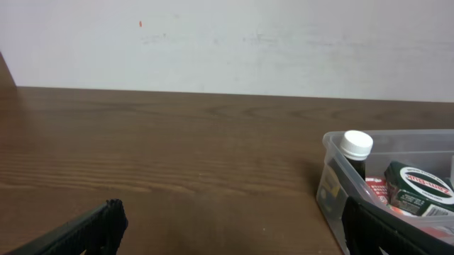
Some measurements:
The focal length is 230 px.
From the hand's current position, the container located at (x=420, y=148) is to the right.
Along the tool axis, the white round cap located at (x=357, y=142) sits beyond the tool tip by 14 centimetres.
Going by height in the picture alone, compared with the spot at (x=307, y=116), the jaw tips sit lower.
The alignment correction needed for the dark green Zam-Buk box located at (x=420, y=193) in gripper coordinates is 21 centimetres to the right and 10 centimetres down.
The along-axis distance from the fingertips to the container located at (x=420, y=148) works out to 20 centimetres.
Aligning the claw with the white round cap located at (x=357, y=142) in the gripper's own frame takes 14 centimetres to the right and 5 centimetres down.
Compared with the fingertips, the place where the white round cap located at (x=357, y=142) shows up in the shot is higher.
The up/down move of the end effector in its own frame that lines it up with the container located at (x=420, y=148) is 9 centimetres down.
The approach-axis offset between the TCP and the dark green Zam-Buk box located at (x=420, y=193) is 12 centimetres.
